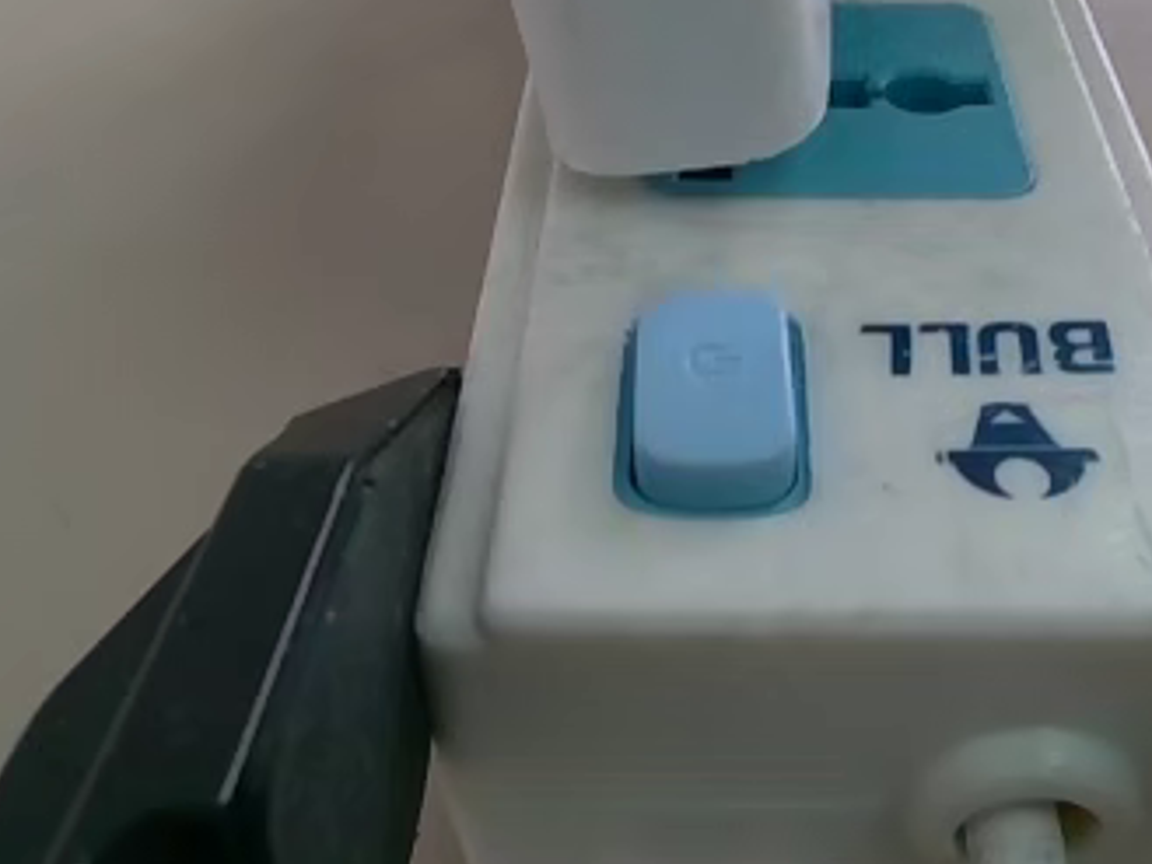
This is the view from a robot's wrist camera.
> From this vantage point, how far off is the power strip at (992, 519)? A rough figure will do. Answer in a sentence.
The camera sees the power strip at (992, 519) at a depth of 4 inches.
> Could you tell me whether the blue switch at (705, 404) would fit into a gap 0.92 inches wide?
Yes
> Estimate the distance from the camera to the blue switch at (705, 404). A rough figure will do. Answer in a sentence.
The estimated depth of the blue switch at (705, 404) from the camera is 4 inches.
